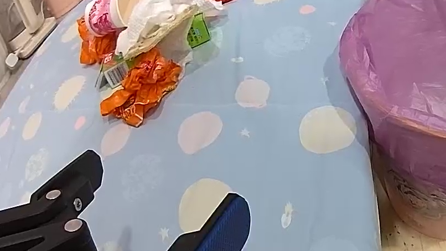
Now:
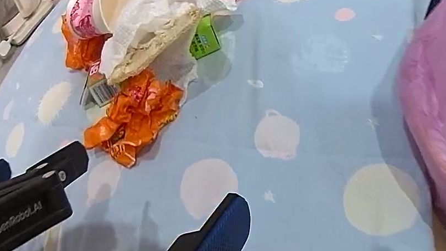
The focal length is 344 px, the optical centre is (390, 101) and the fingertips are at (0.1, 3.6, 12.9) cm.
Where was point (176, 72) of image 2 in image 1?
[176, 56]
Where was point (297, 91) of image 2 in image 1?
[269, 64]
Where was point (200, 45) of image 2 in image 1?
[194, 36]
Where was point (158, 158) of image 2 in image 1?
[161, 117]
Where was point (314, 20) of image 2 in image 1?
[283, 15]
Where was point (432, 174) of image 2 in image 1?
[363, 106]
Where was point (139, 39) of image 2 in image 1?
[148, 30]
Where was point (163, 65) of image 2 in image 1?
[166, 50]
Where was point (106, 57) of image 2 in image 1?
[122, 42]
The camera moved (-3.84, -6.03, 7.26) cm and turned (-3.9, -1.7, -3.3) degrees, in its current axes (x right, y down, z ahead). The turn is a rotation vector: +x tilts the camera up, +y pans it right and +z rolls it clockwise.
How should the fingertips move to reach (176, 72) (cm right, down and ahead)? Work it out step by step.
In image 1: (176, 56)
Lens distortion: too large to triangulate
Depth by eye ≈ 25.0 cm
Right of the camera ≈ -18.2 cm
Down from the camera ≈ -2.4 cm
Offset = (right, down, depth) - fingertips = (-18.2, -2.4, 25.0) - (0.1, 3.6, 12.9) = (-18.3, -6.0, 12.1) cm
Between the fingers? no
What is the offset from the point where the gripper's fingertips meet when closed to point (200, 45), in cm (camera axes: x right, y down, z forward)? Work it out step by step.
In image 1: (194, 36)
Lens distortion: too large to triangulate
Depth by eye ≈ 27.9 cm
Right of the camera ≈ -17.6 cm
Down from the camera ≈ -5.1 cm
Offset = (right, down, depth) - fingertips = (-17.6, -5.1, 27.9) - (0.1, 3.6, 12.9) = (-17.7, -8.7, 15.0) cm
Between the fingers? no
